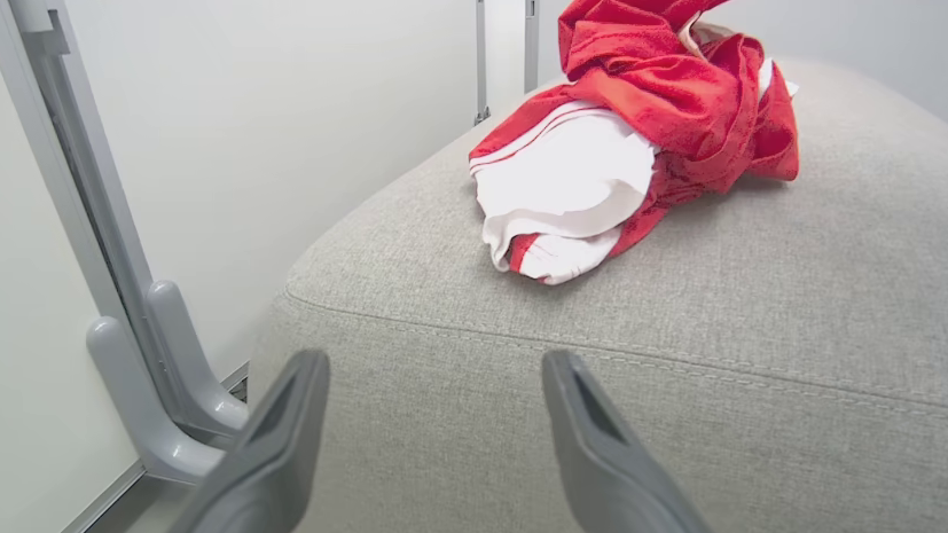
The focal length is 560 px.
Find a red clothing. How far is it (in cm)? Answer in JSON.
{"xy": [684, 95], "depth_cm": 30.2}
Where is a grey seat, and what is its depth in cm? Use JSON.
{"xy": [878, 342], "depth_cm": 24.4}
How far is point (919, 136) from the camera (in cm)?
43.0
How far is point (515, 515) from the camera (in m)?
0.304
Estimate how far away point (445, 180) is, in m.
0.448
